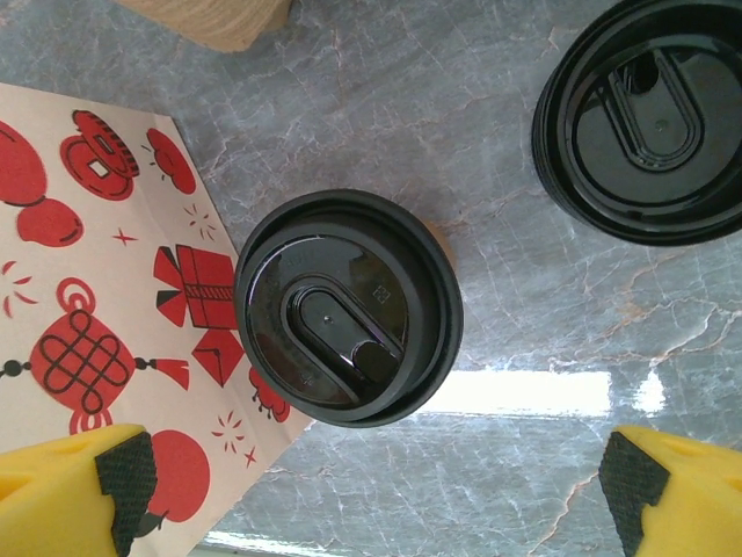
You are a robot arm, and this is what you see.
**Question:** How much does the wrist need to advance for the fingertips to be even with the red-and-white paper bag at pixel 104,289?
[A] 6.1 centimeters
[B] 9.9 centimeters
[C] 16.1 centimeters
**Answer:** B

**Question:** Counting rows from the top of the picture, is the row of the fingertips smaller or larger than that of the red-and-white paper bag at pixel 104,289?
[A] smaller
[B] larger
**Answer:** B

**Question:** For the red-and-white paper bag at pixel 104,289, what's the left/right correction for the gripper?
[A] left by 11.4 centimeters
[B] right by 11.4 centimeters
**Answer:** A

